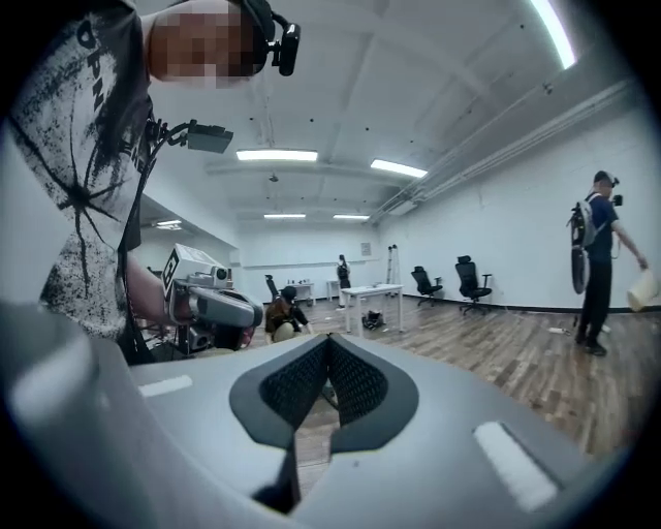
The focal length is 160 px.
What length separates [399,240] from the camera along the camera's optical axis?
5.17 meters

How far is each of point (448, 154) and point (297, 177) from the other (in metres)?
3.32

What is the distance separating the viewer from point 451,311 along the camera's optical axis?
271.2 cm

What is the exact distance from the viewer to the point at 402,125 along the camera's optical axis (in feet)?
7.38

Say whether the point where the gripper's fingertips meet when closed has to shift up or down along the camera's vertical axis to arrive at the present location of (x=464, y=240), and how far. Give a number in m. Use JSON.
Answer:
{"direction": "up", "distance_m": 0.494}

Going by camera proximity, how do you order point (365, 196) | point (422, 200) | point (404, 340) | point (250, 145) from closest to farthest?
1. point (404, 340)
2. point (250, 145)
3. point (422, 200)
4. point (365, 196)

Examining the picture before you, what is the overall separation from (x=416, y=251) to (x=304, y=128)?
4289 mm

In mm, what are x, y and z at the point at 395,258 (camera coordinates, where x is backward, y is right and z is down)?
(-5363, 2330, -36)

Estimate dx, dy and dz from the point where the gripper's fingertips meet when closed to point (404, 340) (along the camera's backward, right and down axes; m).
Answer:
(-1.812, 1.041, 1.068)

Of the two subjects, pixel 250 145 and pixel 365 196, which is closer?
pixel 250 145

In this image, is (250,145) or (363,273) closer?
(250,145)

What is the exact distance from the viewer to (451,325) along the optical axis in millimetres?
2037

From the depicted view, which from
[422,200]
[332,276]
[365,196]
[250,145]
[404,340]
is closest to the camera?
[404,340]

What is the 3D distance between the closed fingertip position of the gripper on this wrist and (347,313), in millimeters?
2708

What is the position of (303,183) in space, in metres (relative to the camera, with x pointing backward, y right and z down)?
(-3.902, -0.712, -2.036)

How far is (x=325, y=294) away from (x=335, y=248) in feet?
5.81

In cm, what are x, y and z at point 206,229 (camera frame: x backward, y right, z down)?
(-297.2, -279.6, -67.6)

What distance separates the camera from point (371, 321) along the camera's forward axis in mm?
2663

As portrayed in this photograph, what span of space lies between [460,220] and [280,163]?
428.0 centimetres

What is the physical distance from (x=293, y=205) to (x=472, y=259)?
5076mm

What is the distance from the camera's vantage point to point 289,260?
5.43 m

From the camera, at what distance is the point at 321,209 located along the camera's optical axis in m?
5.01

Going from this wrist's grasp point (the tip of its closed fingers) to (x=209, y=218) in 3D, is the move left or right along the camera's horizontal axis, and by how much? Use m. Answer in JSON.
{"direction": "left", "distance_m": 2.826}

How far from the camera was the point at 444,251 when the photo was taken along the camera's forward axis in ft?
11.26

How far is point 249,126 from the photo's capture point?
2.08 meters

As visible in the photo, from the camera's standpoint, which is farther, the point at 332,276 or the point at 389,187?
the point at 332,276

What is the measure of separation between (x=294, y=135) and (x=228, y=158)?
5.064 feet
